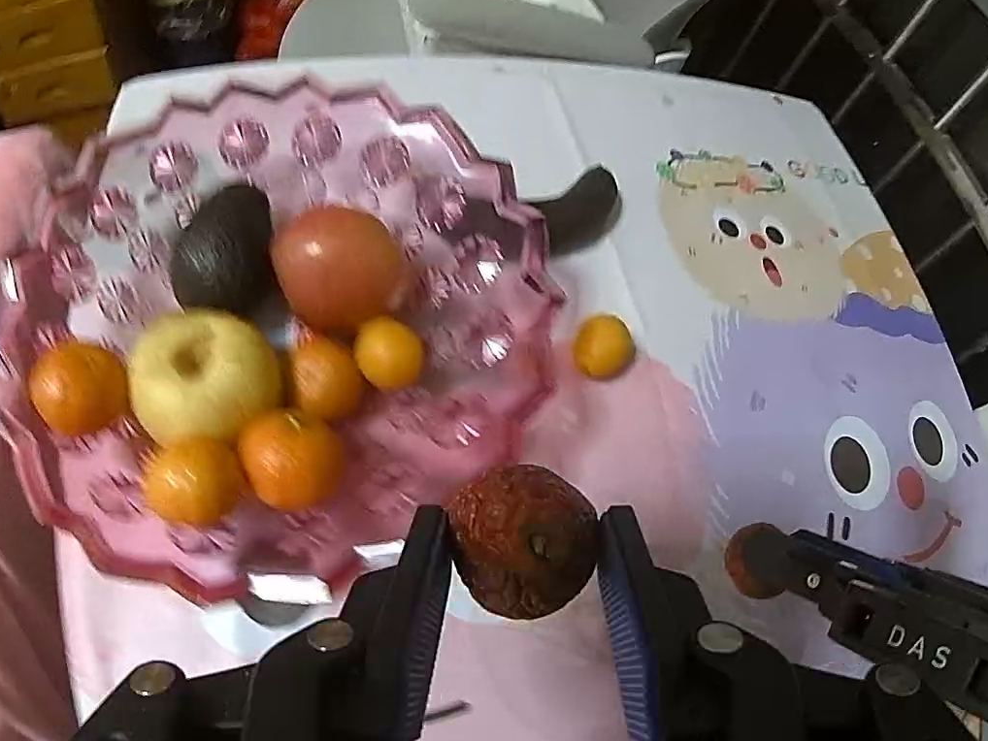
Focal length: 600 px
If the picture were gradually cropped from its left side, which of the yellow apple or the wrinkled brown fruit at (524, 554) would survive longer? Answer: The wrinkled brown fruit.
If each half of the frame held a separate inventory, which half's inventory, right or left, would contain the dark avocado? Answer: Left.
Suppose a toss meant for the dark banana hit the dark avocado instead. Did it go wide to the left or right of the target, as seen by the camera? Answer: Left.
If this photo were rotated 90 degrees counterclockwise, would the wrinkled brown fruit at (524, 554) be below or above the red tomato at (337, 268)? Answer: Above.
Hauling the dark banana over to the red tomato at (337, 268), which side of the dark banana is the leading side, right or left? Answer: Left.
Suppose the robot wants the yellow apple to leave its view as fast as possible. Should it rotate the camera left or right? Answer: Right.
